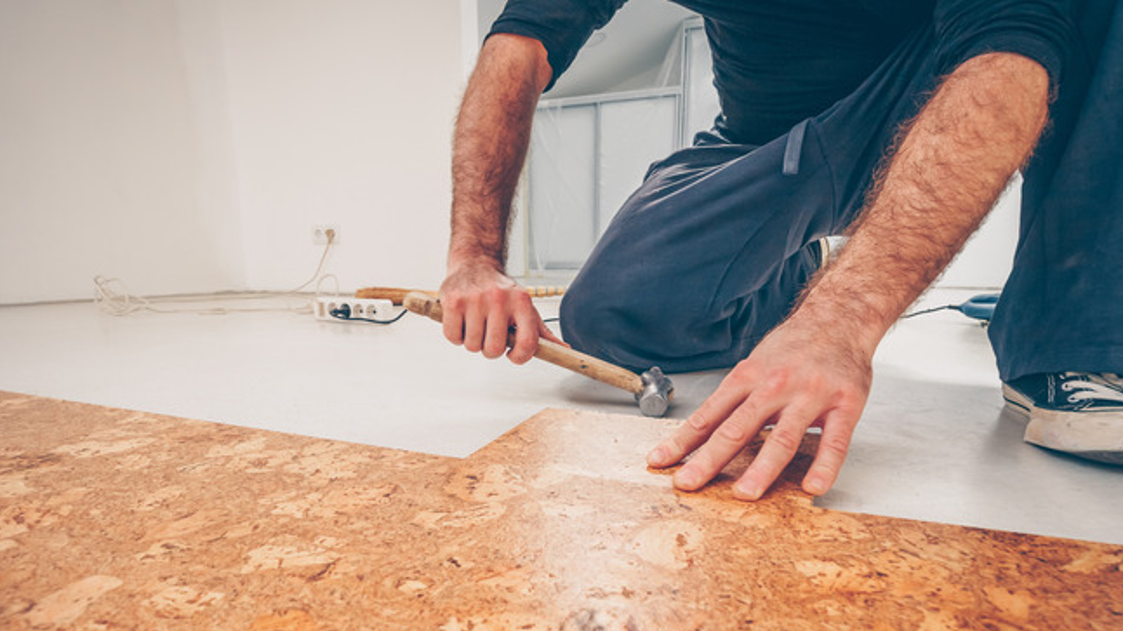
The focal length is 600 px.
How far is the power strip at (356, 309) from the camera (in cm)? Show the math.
Edges: (312, 308), (400, 311)
Real span ≈ 34.7 cm
Apparent span = √((400 − 312)² + (311 − 308)²) = 88 px
Distance = focal length × real span / apparent span = 600 × 34.7 / 88 = 236.6 cm
